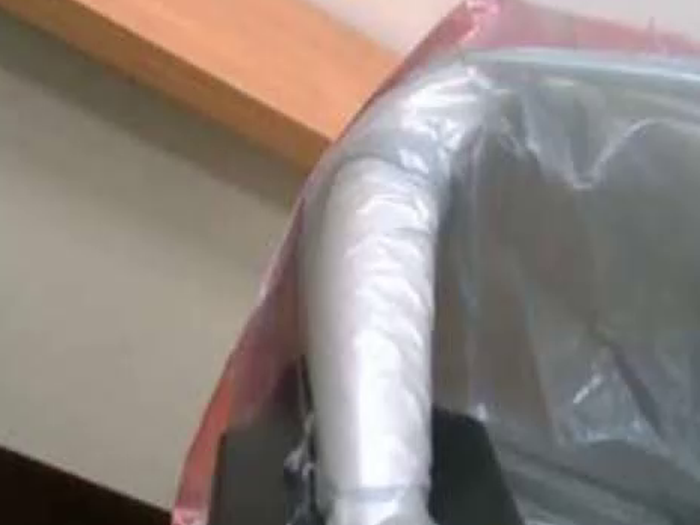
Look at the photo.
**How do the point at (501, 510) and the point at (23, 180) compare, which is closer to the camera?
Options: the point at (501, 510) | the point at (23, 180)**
the point at (501, 510)

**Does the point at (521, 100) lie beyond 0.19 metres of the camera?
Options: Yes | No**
No

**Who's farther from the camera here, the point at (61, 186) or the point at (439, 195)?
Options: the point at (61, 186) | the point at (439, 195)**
the point at (61, 186)

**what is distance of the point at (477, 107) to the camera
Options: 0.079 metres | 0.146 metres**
0.146 metres

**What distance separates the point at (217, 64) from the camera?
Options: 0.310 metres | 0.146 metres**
0.310 metres

